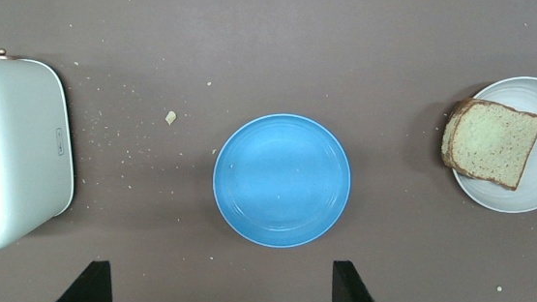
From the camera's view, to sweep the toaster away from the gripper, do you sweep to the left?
yes

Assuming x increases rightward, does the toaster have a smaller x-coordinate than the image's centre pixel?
yes

